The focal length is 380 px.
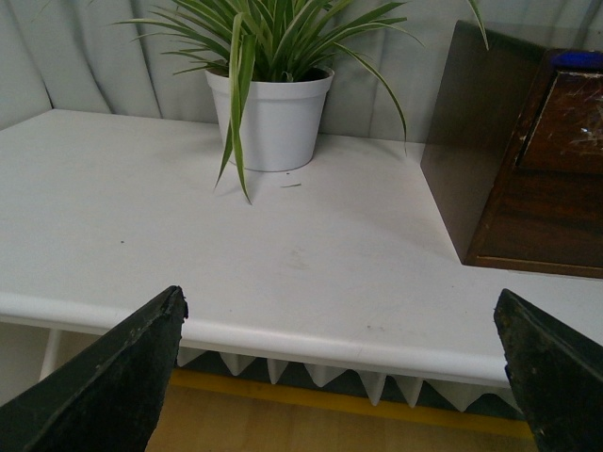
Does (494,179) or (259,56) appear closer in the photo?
(494,179)

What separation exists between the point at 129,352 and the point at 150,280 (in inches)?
11.71

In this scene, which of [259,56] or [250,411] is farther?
[250,411]

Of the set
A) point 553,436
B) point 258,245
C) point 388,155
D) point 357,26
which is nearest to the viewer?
point 553,436

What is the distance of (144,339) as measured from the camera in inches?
3.06

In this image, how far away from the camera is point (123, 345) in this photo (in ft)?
0.242

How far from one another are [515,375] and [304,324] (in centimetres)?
23.2

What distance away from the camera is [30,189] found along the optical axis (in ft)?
1.575

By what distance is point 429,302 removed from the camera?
34.3 centimetres

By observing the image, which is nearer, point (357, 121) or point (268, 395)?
point (357, 121)

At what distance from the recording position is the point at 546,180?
0.327m

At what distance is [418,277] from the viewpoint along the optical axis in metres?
0.372

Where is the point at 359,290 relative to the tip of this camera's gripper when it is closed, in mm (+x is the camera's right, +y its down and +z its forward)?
(44, 37, 250)

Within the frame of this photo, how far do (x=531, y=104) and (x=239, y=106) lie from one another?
278 millimetres

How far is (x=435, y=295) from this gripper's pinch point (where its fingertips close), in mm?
278

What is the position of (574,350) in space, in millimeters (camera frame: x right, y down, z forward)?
(54, 24, 74)

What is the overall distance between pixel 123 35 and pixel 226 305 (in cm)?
54.5

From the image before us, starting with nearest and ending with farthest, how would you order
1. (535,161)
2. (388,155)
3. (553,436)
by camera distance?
(553,436) < (535,161) < (388,155)

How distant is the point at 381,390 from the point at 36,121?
101.1 centimetres

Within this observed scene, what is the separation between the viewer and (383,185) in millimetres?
539

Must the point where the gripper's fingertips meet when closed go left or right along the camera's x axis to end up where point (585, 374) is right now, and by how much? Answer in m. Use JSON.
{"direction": "right", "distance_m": 0.044}

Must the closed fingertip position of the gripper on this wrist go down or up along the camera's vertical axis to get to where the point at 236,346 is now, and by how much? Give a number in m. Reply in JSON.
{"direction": "down", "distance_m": 0.075}

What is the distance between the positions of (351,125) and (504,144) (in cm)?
38.0

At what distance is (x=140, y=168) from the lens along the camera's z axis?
1.795 ft

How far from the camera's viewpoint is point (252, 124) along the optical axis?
0.495 m

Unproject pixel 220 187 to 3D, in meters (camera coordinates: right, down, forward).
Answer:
(-0.109, -0.059, 0.508)

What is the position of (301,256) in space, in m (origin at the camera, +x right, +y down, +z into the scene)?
(0.001, 0.026, 0.391)
